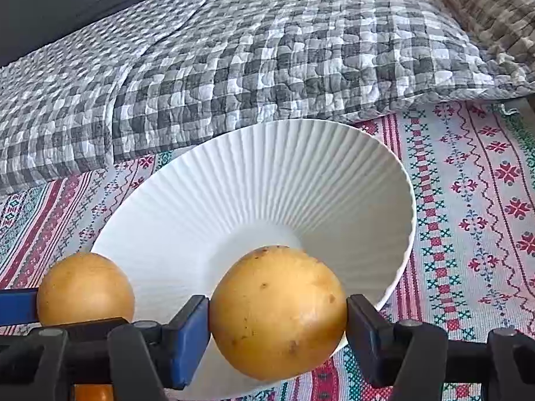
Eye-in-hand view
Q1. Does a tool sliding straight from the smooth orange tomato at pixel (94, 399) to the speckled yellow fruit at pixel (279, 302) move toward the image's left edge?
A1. no

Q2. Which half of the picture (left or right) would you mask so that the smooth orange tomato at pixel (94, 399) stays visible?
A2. right

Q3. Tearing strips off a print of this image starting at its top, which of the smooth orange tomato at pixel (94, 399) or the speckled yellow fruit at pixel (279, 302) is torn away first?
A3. the speckled yellow fruit

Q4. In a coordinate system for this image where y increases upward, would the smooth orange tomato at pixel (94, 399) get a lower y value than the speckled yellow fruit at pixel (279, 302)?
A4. yes

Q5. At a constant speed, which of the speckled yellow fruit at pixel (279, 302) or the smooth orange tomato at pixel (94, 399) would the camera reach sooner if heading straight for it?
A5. the speckled yellow fruit

